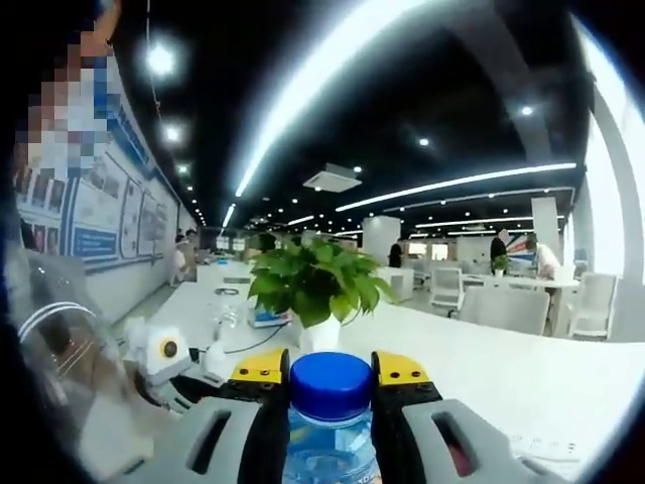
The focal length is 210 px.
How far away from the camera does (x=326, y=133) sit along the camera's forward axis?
2.756 metres

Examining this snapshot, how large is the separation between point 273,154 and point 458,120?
9.631ft

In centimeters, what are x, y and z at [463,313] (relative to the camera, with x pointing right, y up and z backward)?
(62.6, -30.5, -84.8)

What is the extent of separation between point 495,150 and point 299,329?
11.502ft

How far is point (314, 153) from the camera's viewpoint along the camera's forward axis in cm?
330.9

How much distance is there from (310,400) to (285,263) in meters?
0.424

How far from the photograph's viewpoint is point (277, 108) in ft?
7.110

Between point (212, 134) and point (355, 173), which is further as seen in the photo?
point (355, 173)

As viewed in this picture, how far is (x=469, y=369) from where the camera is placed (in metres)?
0.394

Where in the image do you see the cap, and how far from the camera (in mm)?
(331, 382), 76 mm

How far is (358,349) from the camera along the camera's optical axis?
22.73 inches

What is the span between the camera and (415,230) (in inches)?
211.71

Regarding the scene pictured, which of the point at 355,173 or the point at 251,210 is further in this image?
the point at 251,210

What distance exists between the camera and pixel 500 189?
3302 mm

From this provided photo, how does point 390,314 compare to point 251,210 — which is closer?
point 390,314

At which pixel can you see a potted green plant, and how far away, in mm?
(317,287), 482 mm

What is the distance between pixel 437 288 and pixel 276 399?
9.641 ft

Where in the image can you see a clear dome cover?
(45, 353)

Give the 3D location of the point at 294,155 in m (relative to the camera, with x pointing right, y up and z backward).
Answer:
(-0.629, 1.595, -3.373)

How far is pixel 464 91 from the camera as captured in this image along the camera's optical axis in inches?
58.49

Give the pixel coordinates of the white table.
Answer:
(545, 378)
